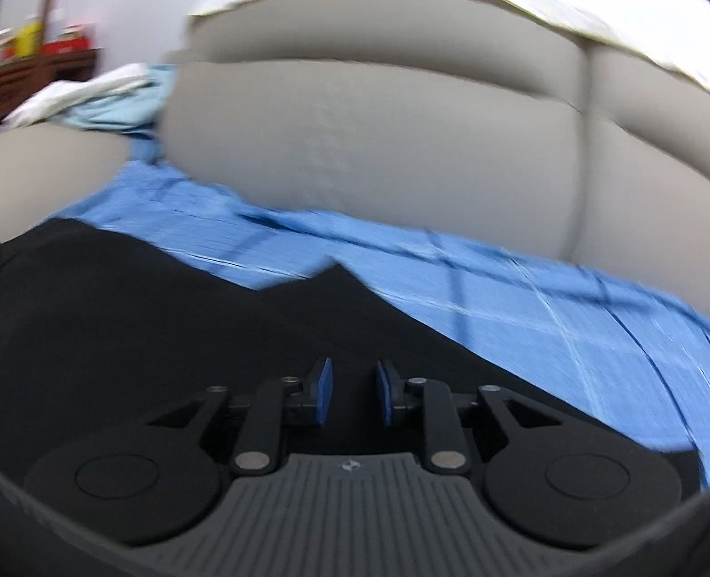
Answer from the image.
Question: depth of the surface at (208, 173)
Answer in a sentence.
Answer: The depth is 0.427 m.

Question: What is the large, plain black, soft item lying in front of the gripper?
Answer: It is a piece of black fabric, possibly a garment.

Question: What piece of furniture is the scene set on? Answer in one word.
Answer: Sofa

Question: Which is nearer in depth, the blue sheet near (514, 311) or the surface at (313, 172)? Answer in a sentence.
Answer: I'd say the blue sheet near (514, 311).

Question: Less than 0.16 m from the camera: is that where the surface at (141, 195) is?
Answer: No

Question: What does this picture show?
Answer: A black gripper faces a piece of black cloth spread over a blue patterned cover on a padded seat.

